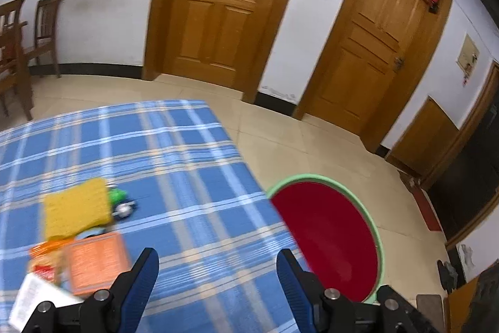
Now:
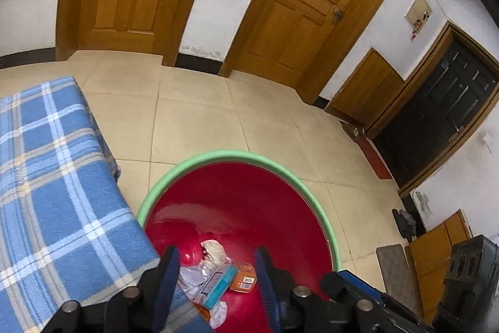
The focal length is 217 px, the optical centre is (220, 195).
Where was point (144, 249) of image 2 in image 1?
[275, 215]
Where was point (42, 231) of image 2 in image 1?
[208, 193]
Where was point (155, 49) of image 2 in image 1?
[236, 85]
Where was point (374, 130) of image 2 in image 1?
[430, 180]
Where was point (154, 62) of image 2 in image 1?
[235, 97]
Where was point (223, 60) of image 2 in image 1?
[297, 103]
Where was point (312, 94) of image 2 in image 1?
[374, 142]
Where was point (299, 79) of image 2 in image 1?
[363, 126]
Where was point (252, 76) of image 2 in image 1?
[321, 120]
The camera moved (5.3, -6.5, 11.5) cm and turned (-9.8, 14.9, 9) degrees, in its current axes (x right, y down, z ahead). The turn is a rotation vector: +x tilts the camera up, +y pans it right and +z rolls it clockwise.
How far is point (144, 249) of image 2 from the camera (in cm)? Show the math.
Match in image 1: (275, 215)
Lens distortion: too large to triangulate
Estimated depth: about 14.8 cm
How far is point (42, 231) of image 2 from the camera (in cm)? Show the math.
Match in image 1: (208, 193)
Lens distortion: too large to triangulate
Estimated depth: about 12.3 cm
